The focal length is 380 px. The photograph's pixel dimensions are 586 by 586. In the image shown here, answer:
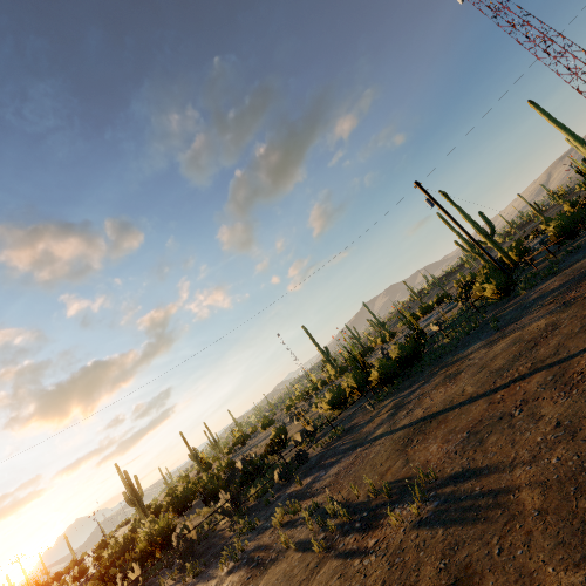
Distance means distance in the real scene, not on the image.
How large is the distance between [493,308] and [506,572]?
755 inches

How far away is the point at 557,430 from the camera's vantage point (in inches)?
233

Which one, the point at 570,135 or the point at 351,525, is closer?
the point at 351,525

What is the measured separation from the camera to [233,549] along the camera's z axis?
41.4 feet

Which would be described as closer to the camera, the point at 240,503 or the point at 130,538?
the point at 240,503

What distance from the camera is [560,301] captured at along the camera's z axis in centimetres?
1273

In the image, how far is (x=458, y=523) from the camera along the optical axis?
560 cm

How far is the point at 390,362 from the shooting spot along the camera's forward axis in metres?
20.0

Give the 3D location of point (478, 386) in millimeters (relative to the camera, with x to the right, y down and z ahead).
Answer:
(4985, 2474, 10480)

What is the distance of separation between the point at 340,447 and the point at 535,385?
8990 millimetres

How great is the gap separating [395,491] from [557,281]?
12.8 m

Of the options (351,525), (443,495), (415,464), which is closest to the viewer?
(443,495)

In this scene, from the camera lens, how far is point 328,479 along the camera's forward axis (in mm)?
12361

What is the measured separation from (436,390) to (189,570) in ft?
33.6

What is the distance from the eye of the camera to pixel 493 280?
21.4m

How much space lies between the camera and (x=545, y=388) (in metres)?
7.52

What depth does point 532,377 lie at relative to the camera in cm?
839

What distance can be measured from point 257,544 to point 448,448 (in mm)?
6600

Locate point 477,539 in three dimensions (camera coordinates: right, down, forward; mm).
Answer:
(2308, 3077, 5029)

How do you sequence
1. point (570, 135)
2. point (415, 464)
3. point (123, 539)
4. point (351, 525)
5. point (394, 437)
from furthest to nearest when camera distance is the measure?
1. point (123, 539)
2. point (570, 135)
3. point (394, 437)
4. point (415, 464)
5. point (351, 525)

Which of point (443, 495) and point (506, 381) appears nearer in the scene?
point (443, 495)

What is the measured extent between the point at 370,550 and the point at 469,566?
2311mm

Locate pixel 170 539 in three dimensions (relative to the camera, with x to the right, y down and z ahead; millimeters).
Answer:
(-6660, 13268, 21114)
